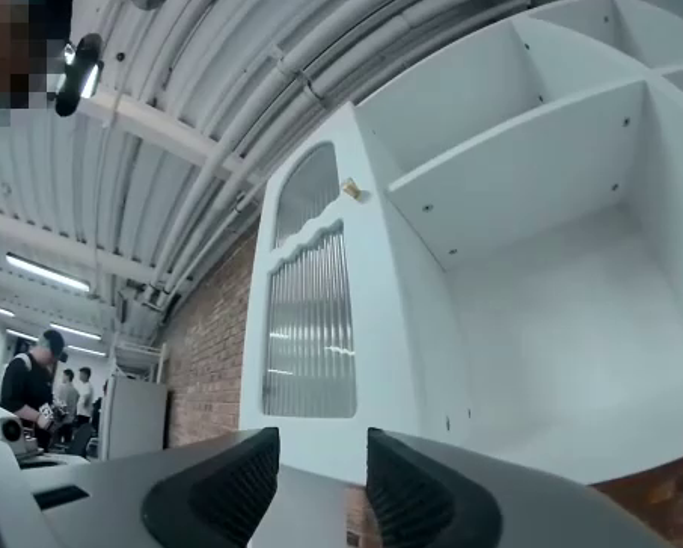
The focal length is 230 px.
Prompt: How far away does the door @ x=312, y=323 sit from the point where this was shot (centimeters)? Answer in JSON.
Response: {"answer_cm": 29.1}

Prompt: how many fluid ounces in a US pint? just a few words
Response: 16 US fluid ounces

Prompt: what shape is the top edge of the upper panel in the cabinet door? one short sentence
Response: Its top edge is a rounded arch.

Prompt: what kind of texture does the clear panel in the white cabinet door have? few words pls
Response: Vertical ribbing, like fluted glass

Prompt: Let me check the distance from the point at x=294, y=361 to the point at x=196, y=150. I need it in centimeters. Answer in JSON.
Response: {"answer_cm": 148.7}

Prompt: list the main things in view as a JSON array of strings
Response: ["white cabinet", "shelves", "cabinet door", "door knob", "gripper fingers", "brick wall", "ceiling pipes", "ceiling lights", "people"]

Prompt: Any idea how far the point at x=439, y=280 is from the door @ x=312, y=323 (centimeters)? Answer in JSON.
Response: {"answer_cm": 22.1}

